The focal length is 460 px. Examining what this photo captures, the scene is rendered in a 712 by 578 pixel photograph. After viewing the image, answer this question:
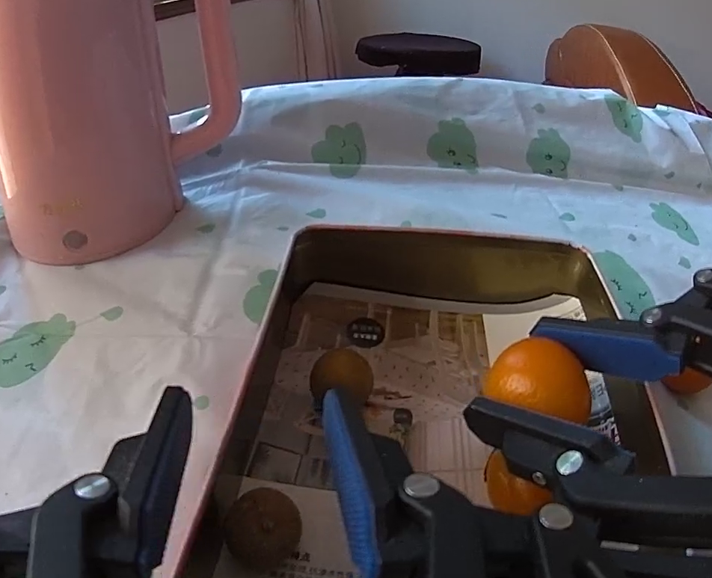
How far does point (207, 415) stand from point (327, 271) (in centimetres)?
9.6

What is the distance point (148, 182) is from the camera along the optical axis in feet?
0.925

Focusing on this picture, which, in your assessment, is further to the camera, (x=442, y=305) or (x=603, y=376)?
(x=442, y=305)

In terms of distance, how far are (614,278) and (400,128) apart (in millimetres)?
211

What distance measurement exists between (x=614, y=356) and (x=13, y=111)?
325mm

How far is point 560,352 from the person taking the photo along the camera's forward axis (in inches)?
5.52

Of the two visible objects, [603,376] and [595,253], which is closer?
[603,376]

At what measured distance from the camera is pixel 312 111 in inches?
14.40

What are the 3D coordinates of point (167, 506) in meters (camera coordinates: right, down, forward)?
(-0.035, 0.043, 0.077)

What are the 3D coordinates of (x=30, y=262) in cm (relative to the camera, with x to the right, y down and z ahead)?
(-22.8, -1.9, 26.4)

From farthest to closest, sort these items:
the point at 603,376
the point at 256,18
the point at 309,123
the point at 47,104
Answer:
the point at 256,18
the point at 309,123
the point at 47,104
the point at 603,376

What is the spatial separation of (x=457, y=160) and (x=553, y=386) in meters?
0.277

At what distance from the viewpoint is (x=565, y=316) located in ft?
0.724

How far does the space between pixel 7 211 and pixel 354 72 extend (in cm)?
235.2

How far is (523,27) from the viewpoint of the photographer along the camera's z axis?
2.050m

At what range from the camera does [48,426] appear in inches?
6.63

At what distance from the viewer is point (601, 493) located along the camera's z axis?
8.7cm

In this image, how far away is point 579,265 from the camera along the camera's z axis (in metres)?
0.212

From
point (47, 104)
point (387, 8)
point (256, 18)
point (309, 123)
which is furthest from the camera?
point (387, 8)

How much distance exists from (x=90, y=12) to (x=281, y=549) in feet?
0.943

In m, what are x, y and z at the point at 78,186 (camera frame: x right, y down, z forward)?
(-0.173, -0.066, 0.245)

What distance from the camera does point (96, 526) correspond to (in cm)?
6.2

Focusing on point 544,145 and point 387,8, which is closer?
point 544,145
